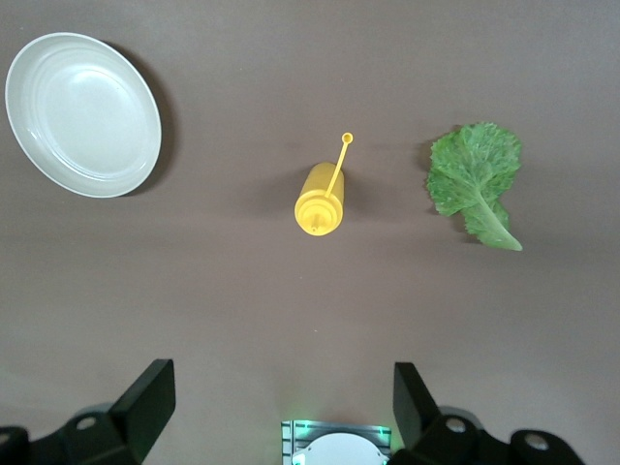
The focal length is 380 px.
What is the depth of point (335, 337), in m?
0.592
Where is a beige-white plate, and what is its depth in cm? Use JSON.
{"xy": [82, 114], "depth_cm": 48.2}
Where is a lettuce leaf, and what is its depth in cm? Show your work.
Position in the image: (475, 179)
Edge pixels: (474, 124), (474, 235)
Span in pixels = 235 - 124 = 111 px
Real span: about 14.0 cm
Distance from the camera = focal length * real span / span in pixels = 380 * 14.0 / 111 = 47.9 cm
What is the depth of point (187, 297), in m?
0.585
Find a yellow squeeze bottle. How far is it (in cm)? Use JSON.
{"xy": [320, 199], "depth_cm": 35.3}
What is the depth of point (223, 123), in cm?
47.9
